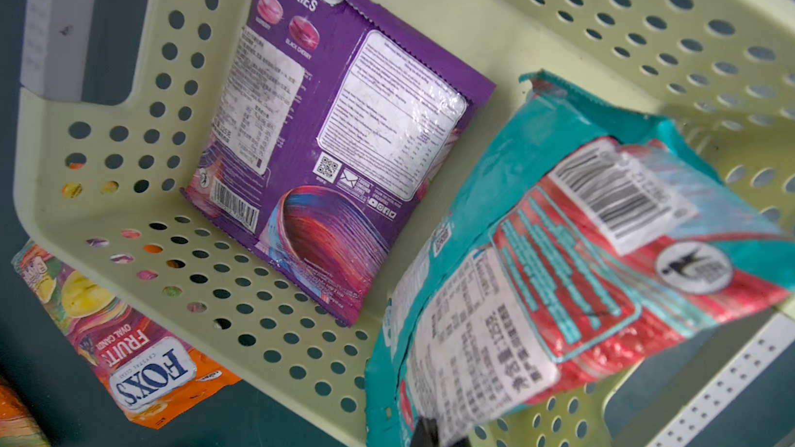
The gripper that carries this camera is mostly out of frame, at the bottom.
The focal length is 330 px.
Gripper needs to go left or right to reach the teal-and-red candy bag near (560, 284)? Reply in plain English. From the hand's current position, the teal-and-red candy bag near (560, 284) is to the right.
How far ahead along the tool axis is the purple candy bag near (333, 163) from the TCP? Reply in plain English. Ignoring sideways offset, the purple candy bag near (333, 163) is ahead of the fingertips along the gripper's pointing direction by 117 mm.
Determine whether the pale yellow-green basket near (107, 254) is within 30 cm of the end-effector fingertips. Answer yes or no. Yes.
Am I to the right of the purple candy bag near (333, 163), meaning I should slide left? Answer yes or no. Yes.
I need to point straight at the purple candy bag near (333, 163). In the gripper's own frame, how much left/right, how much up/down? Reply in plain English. In the gripper's own frame, pointing the fingers straight at the purple candy bag near (333, 163) calls for a shift of 59 mm to the left and 49 mm up.
